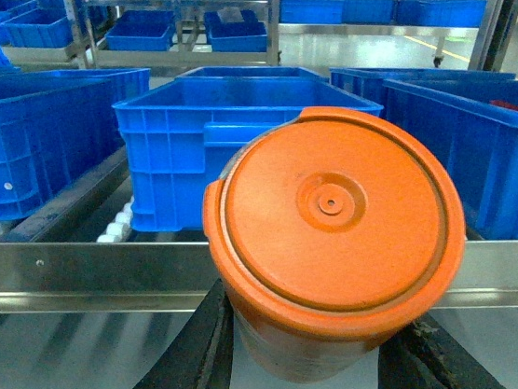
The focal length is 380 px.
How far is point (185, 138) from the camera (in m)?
0.437
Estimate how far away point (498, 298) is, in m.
0.474
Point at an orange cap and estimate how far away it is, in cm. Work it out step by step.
Location: (335, 224)
Opposite edges: (251, 144), (423, 312)
Apparent size = √((423 - 251)² + (312 - 144)²) = 240 px
Actual size ≈ 4.1 cm
Depth = focal length × actual size / apparent size = 380 × 4.1 / 240 = 6.5 cm
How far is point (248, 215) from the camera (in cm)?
6.5
